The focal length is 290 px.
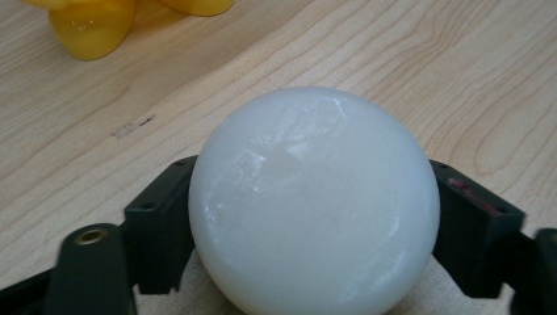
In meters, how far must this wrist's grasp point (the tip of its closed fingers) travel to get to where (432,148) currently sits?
0.054

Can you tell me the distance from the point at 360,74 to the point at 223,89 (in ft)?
0.206

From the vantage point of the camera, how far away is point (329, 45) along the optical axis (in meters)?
0.139

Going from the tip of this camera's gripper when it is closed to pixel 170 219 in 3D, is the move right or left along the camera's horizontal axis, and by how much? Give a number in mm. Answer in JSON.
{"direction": "left", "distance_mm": 36}

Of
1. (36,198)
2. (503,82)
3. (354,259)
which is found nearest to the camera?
(354,259)

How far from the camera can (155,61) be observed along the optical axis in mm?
135

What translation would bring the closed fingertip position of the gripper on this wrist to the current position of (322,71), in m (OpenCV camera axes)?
(0.011, -0.047, 0.018)

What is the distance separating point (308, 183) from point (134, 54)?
0.387 ft

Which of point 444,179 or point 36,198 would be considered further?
point 36,198

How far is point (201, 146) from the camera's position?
0.379 ft

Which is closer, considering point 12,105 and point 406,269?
point 406,269

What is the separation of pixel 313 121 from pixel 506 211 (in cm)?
4.8

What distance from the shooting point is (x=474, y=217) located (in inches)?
2.62

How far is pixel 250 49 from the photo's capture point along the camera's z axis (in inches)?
5.43

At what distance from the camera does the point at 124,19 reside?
0.453 ft

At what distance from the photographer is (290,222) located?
63mm

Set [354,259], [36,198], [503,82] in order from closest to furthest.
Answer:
[354,259]
[36,198]
[503,82]

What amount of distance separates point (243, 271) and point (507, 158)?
0.114m

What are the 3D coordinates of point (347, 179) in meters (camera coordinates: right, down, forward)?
(0.016, 0.005, 0.066)

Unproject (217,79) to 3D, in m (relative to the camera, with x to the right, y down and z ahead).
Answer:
(-0.028, -0.036, 0.130)

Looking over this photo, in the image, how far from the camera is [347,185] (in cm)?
6.6

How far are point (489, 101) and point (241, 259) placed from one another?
128 millimetres

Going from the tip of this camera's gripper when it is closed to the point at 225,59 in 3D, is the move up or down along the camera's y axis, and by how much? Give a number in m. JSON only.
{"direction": "up", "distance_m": 0.054}

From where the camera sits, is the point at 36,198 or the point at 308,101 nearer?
the point at 308,101

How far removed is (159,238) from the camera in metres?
0.066

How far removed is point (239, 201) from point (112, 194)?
0.068 metres

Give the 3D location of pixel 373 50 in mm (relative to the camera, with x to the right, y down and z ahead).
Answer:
(46, -52, 137)
